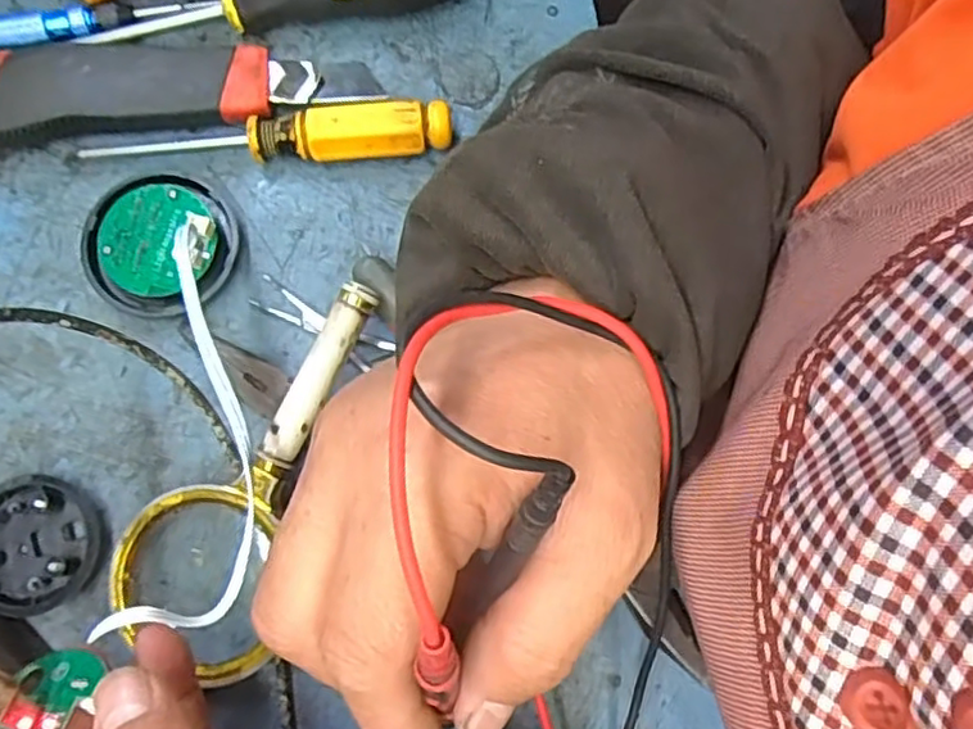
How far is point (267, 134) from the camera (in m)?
0.305
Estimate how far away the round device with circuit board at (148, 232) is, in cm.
30.9
